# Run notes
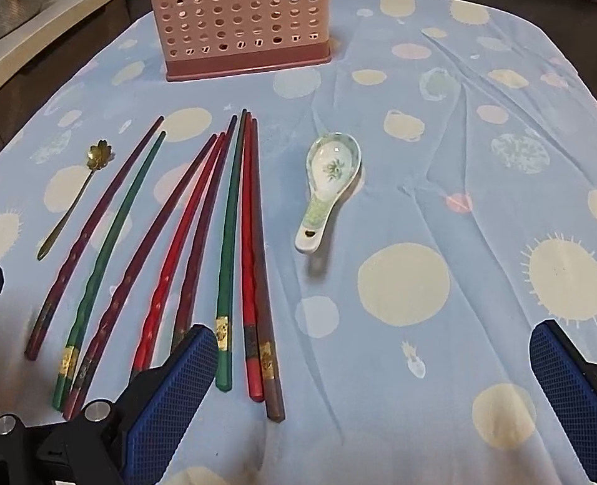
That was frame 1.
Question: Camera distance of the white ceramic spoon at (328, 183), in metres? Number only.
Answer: 0.259

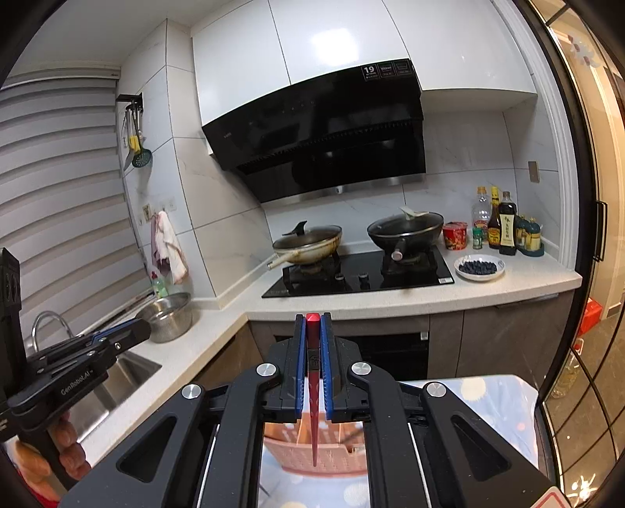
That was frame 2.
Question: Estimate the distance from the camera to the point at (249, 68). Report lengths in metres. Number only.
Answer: 0.737

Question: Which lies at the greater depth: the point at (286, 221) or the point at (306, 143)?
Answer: point at (286, 221)

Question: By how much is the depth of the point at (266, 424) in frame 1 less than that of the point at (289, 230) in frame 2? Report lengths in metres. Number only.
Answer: 1.225

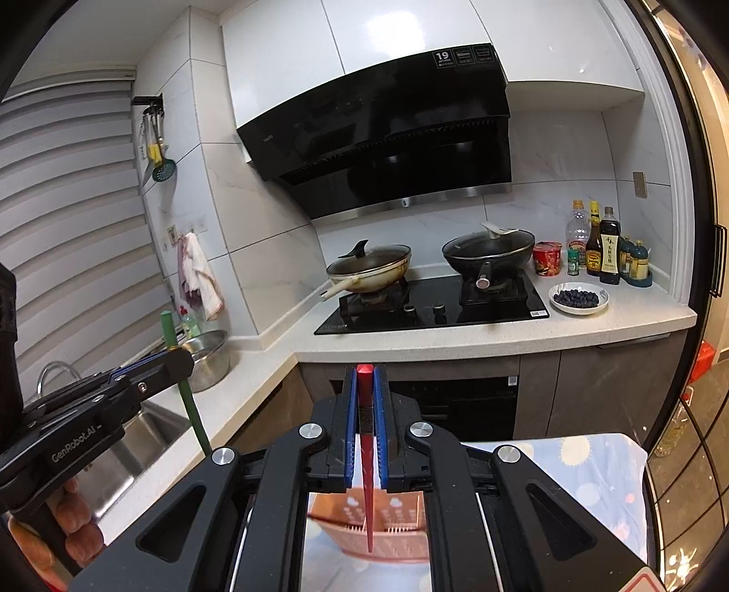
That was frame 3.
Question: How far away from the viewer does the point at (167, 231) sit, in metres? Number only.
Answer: 0.897

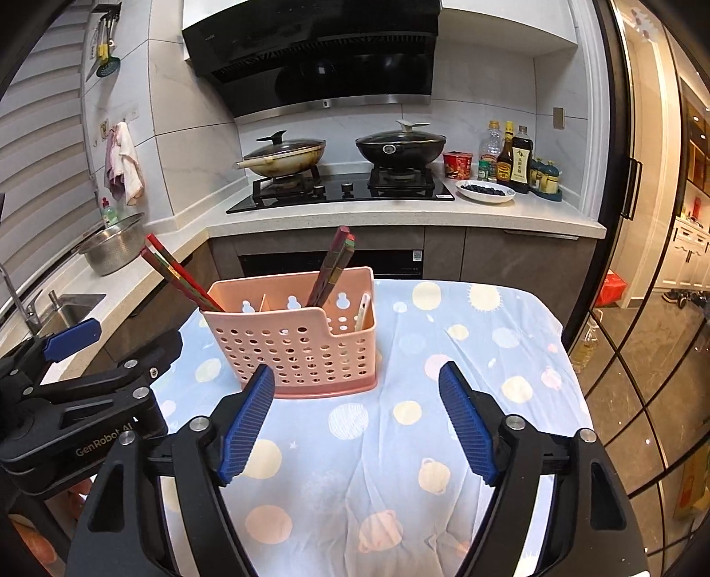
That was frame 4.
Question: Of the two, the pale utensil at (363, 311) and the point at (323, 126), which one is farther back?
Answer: point at (323, 126)

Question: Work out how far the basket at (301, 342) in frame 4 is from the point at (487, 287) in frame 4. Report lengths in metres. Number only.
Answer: 0.359

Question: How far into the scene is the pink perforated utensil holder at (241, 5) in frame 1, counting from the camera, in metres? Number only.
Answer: 0.323

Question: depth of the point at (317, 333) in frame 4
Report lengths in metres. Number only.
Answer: 0.269

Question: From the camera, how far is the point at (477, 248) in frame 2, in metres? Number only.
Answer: 0.933

